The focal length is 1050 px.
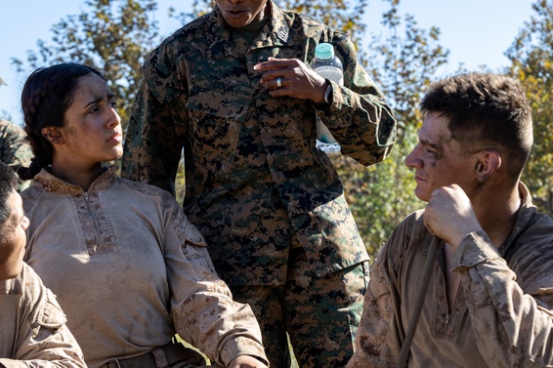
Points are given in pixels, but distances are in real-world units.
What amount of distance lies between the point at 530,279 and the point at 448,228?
0.34 m

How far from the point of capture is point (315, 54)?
4845mm

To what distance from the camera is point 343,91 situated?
4.61 m

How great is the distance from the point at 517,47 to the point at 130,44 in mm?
12501

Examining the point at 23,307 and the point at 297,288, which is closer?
the point at 23,307

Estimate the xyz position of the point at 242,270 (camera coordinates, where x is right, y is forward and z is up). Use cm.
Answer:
(-15, 463, -38)

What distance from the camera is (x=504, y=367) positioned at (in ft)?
10.2

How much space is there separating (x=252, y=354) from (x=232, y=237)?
89cm

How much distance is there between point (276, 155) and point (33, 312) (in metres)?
1.54

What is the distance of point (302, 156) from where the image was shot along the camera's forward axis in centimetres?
475

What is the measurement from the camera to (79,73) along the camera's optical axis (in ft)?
14.6

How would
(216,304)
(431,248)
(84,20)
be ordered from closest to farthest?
(431,248) < (216,304) < (84,20)

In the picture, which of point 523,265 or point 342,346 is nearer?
point 523,265

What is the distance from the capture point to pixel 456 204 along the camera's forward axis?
3328 millimetres

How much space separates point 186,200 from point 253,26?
2.84 feet

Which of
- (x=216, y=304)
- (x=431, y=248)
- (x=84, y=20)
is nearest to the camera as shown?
(x=431, y=248)

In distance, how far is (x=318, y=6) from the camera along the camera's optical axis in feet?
38.7

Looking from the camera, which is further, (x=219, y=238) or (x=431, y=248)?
(x=219, y=238)

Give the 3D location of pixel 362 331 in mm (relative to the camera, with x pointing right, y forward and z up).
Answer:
(302, 3706, -514)

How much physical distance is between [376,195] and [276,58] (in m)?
9.69

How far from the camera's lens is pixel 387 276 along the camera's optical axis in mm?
3637

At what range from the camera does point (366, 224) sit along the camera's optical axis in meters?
14.3

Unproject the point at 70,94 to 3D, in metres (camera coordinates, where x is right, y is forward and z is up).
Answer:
(-0.86, 4.39, 0.38)
